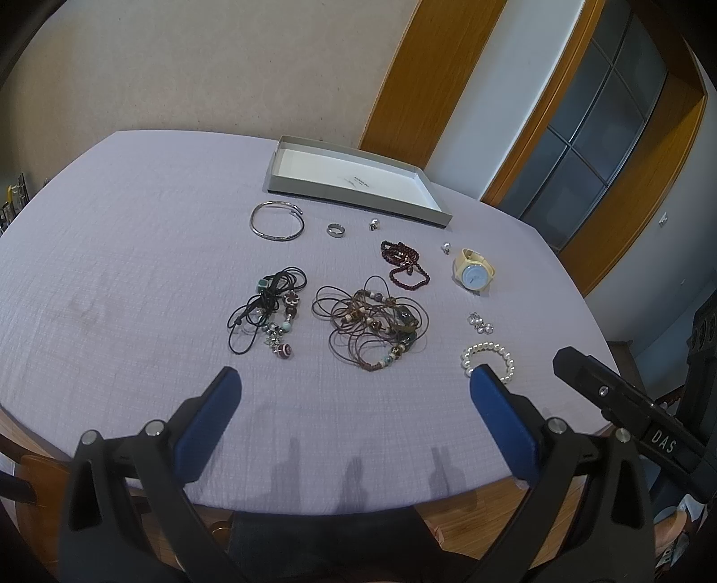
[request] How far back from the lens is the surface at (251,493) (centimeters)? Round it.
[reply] about 13 cm
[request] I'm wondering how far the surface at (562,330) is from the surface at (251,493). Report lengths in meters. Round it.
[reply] about 0.49 m
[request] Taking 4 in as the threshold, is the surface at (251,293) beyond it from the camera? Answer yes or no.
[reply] yes
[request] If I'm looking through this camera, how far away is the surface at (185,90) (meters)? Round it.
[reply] about 0.38 m
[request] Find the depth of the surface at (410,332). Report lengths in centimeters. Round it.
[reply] about 26 cm
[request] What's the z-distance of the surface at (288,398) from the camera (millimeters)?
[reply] about 186 mm
